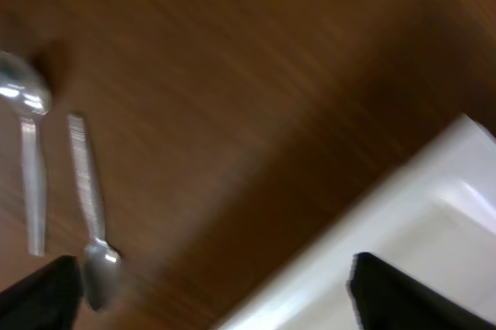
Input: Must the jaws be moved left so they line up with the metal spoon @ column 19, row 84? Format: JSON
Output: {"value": true}
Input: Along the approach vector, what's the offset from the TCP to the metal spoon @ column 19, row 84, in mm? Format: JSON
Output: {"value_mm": 120}
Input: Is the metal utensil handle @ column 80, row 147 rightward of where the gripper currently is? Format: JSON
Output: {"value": false}
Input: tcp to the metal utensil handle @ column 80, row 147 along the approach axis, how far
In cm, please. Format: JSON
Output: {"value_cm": 11.4}
